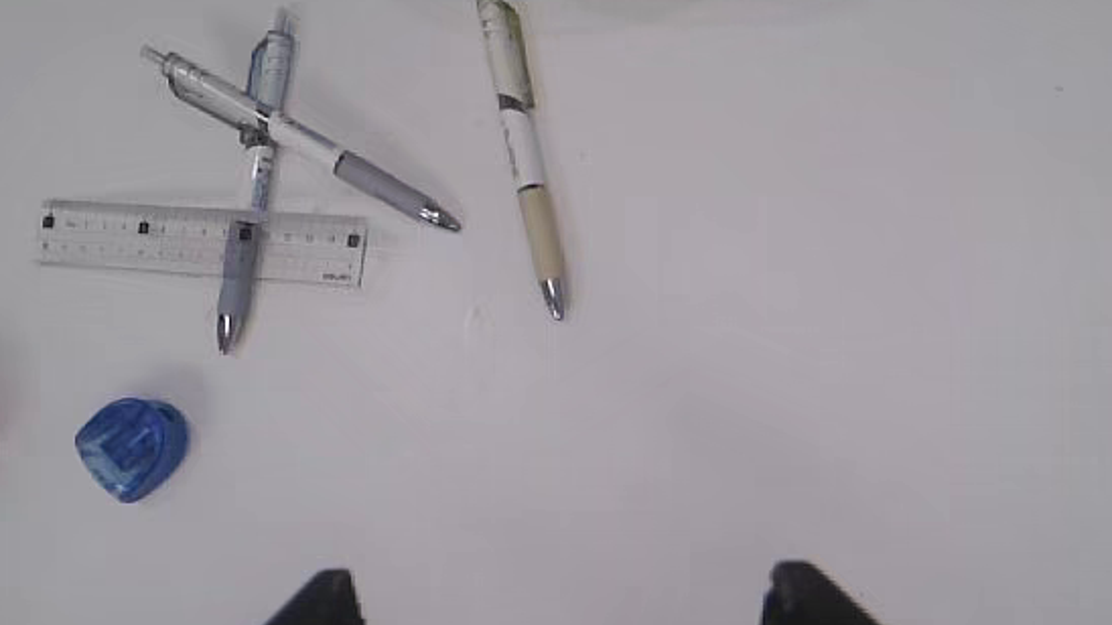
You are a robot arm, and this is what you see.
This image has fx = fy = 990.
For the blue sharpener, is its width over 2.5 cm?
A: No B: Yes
B: Yes
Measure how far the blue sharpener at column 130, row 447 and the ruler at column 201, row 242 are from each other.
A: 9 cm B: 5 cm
A: 9 cm
